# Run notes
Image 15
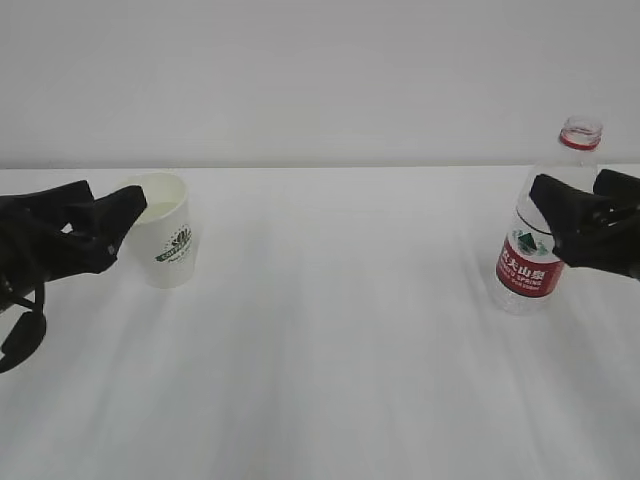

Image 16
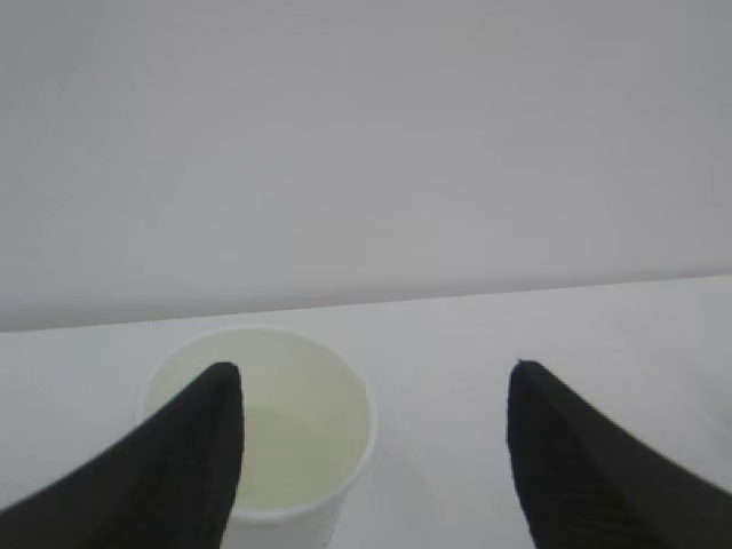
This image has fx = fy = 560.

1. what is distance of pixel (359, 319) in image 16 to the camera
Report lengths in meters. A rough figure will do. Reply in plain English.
The estimated depth of pixel (359, 319) in image 16 from the camera is 0.46m.
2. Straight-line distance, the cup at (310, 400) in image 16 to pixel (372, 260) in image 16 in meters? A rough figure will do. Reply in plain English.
The direct distance between the cup at (310, 400) in image 16 and pixel (372, 260) in image 16 works out to 0.26m.
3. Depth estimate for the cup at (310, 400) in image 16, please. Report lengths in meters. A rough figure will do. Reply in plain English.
Relative to the camera, the cup at (310, 400) in image 16 sits at a depth of 0.24m.
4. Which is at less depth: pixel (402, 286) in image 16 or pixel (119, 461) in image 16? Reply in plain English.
Of pixel (402, 286) in image 16 and pixel (119, 461) in image 16, the shallower in depth is pixel (119, 461) in image 16.
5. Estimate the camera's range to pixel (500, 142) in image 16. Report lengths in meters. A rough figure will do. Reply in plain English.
Measured from the camera, pixel (500, 142) in image 16 is 0.47m away.
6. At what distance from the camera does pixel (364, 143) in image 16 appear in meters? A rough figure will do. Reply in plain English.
The depth of pixel (364, 143) in image 16 is 0.43m.
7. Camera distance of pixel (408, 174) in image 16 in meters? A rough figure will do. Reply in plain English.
From the lens, pixel (408, 174) in image 16 is about 0.46m away.
